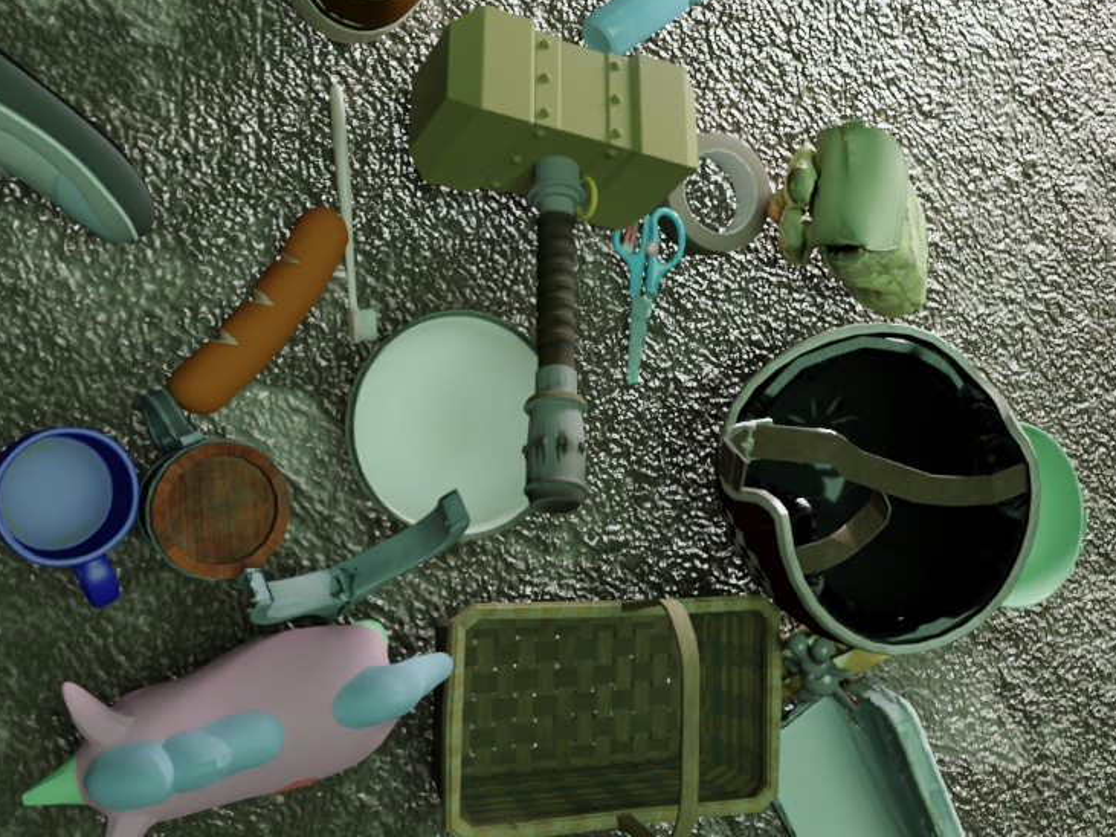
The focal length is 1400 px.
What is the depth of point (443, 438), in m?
0.921
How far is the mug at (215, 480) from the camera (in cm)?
85.8
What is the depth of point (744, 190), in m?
1.084
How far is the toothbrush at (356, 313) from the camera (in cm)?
97.0
